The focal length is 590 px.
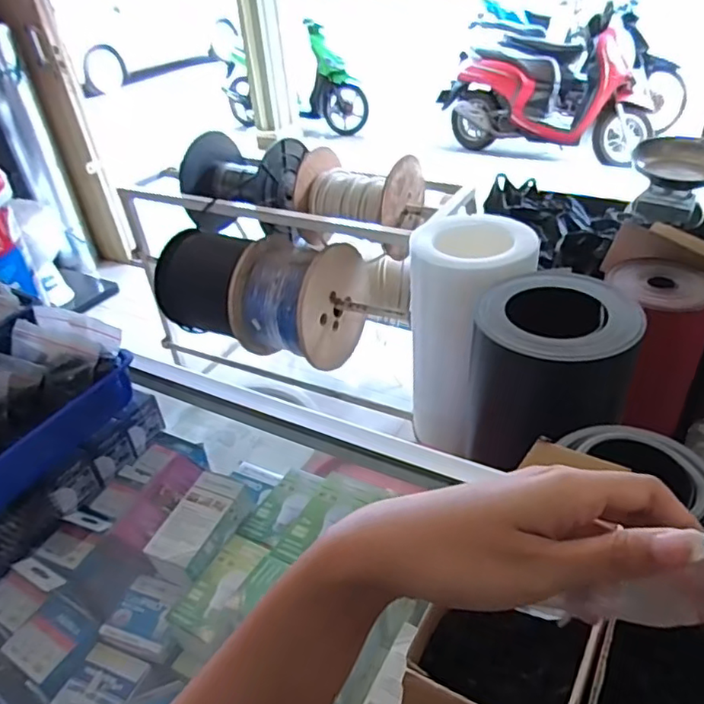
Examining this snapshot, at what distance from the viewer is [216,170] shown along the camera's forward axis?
1.836 metres

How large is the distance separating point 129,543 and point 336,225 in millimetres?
1260

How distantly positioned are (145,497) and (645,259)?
112.1 centimetres

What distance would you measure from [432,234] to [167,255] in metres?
0.988

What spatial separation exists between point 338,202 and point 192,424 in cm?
79.3

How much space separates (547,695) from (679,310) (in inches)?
39.63

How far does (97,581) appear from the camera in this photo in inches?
23.23

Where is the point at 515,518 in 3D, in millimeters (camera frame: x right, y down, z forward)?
(59, 60, 208)

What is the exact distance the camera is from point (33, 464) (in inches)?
20.83

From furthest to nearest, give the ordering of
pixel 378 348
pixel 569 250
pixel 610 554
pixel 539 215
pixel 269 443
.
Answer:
pixel 378 348 → pixel 539 215 → pixel 569 250 → pixel 269 443 → pixel 610 554

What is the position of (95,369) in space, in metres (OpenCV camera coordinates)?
(-0.248, 0.018, 0.580)

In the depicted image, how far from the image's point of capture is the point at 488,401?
86.9cm

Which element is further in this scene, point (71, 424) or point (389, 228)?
point (389, 228)

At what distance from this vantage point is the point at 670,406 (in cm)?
123.2

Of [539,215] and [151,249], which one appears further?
[151,249]

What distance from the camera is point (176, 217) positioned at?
1.940 m

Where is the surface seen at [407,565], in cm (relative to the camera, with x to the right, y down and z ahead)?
(2.0, 7.7, 21.0)

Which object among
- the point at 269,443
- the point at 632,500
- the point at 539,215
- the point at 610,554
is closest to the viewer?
the point at 610,554

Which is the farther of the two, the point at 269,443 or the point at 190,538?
the point at 269,443

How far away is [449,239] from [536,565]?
0.894 m

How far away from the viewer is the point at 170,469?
24.70 inches

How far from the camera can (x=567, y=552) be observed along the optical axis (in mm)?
201

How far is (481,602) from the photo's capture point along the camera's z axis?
0.210 meters
